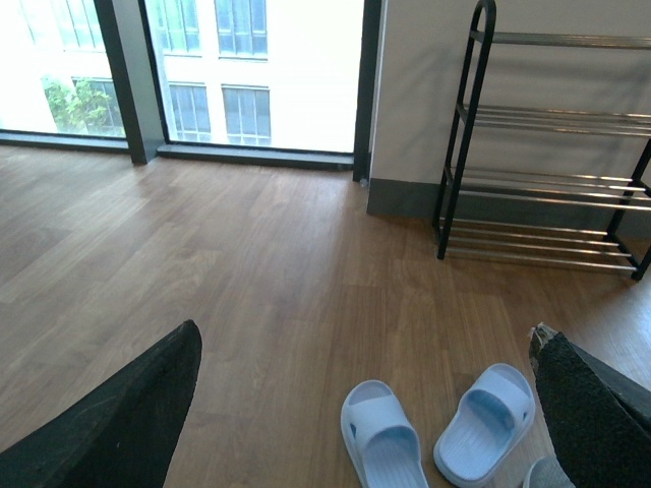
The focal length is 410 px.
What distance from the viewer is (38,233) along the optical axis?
3.710 ft

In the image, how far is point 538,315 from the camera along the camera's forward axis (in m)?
0.863

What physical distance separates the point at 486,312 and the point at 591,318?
0.724ft

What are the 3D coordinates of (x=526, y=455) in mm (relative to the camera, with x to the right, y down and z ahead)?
(312, 320, 622)

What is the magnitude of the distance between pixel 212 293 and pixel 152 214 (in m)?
0.479

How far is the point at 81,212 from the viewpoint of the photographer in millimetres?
1244

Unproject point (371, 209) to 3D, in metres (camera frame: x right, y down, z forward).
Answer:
(0.146, -0.123, 1.267)

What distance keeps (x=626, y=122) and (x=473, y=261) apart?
517mm

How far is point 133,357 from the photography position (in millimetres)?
754

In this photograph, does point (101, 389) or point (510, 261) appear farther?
point (510, 261)

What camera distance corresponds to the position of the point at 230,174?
1539 millimetres

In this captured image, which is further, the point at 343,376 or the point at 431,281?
the point at 431,281

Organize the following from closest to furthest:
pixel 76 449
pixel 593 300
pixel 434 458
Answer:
pixel 76 449 → pixel 434 458 → pixel 593 300

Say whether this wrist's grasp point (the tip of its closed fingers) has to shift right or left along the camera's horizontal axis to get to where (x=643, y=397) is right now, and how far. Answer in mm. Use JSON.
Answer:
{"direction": "right", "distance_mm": 48}

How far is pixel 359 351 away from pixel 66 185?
1.243 meters

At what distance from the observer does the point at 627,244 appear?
3.791 feet

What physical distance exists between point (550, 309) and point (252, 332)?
0.641 meters

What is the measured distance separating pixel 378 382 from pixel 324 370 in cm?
11.2

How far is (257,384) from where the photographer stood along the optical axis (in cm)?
70.9

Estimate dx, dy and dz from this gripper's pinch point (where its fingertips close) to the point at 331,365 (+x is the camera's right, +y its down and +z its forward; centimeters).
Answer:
(0.2, 19.2, 64.5)

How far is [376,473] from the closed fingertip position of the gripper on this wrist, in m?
0.543

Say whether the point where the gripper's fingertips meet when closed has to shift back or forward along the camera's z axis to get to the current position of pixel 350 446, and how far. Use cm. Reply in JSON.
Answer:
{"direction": "forward", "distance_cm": 48.8}

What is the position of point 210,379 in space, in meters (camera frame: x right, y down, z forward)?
(-0.203, 0.230, 0.714)

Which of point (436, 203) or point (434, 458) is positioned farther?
point (436, 203)

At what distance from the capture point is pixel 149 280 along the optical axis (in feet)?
3.128

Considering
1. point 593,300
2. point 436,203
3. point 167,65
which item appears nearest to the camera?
point 593,300

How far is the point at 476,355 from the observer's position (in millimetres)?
769
